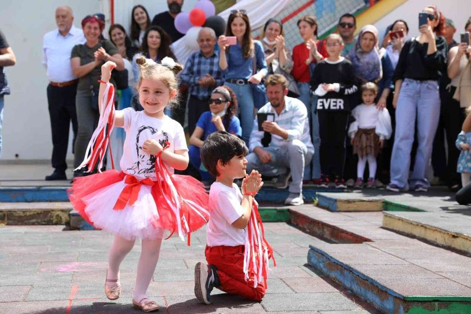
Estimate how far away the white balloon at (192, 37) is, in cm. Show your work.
Edge pixels: (196, 26), (192, 51)
Real span ≈ 29.6 cm
Span in the image = √((196 − 192)² + (51 − 26)²) = 25 px
Focal length ≈ 690 px
Distance = focal length × real span ÷ span in the image = 690 × 29.6 ÷ 25 = 817.0 cm
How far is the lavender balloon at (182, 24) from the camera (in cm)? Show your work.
Edge pixels: (182, 12), (182, 34)
Real span ≈ 27.2 cm
Span in the image = 34 − 12 = 22 px
Distance = focal length × real span ÷ span in the image = 690 × 27.2 ÷ 22 = 853.1 cm
